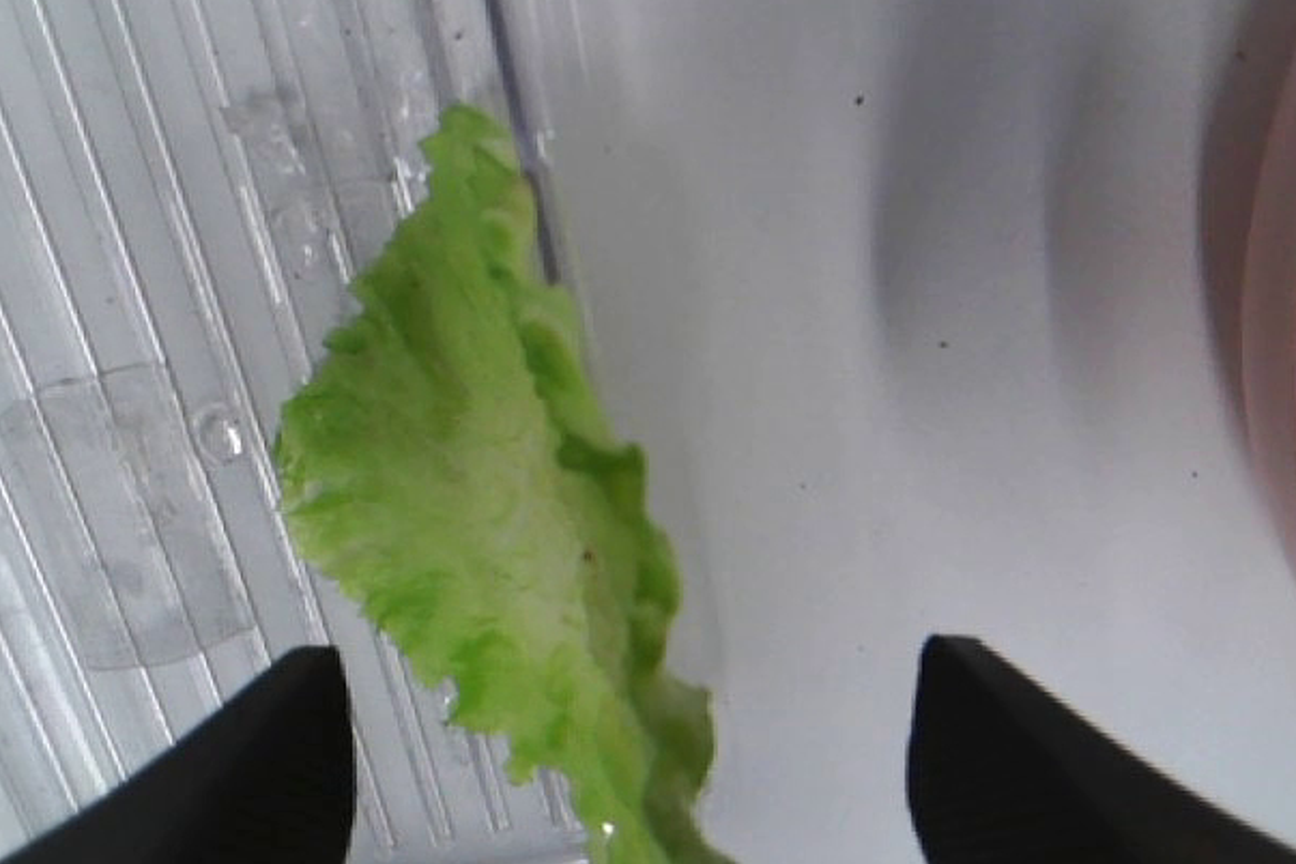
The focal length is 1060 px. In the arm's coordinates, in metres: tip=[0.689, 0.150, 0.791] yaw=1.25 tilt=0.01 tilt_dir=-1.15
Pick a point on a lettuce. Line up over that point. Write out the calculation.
Lettuce: at (463, 484)
Spot straight below the gripper: (623, 504)
Error right in the image ≈ -0.025 m
Error up in the image ≈ 0.006 m
Image right, in the arm's axes = (cos(yaw), sin(yaw)) = (cos(1.25), sin(1.25)) = (0.315, 0.949)
Image up, in the arm's axes = (-sin(yaw), cos(yaw)) = (-0.949, 0.315)
Move = error right * image right + error up * image up = -0.025 * (0.315, 0.949) + 0.006 * (-0.949, 0.315) = (-0.014, -0.022) m
Target = tip + move = (0.689, 0.150) + (-0.014, -0.022) = (0.675, 0.128) m
Length of the move = sqrt((-0.014)^2 + (-0.022)^2) = 0.026 m
Lined up to begin with (within 0.02 m)? 0.026 >= 0.02, so no
